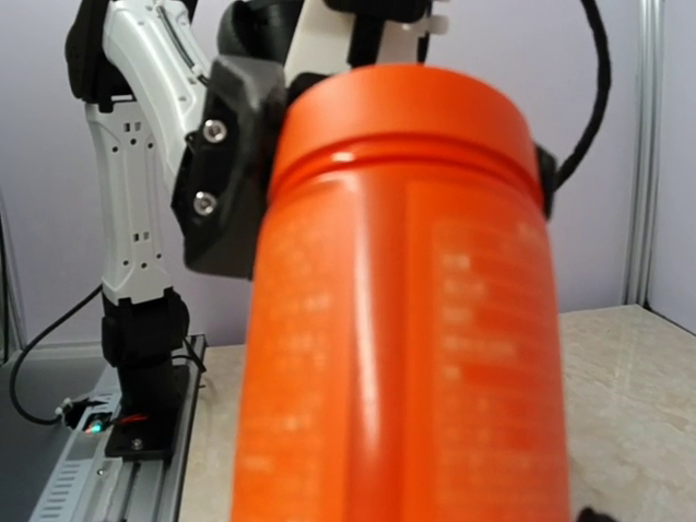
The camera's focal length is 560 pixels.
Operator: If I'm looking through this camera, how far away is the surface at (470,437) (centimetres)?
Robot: 6.2 cm
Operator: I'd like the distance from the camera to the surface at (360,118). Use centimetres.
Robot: 8.3 cm
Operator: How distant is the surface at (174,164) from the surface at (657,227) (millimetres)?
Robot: 841 mm
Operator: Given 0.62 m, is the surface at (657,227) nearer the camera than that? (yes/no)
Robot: no
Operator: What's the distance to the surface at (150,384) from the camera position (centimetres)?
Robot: 57.2 cm
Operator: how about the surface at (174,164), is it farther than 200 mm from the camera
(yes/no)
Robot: yes
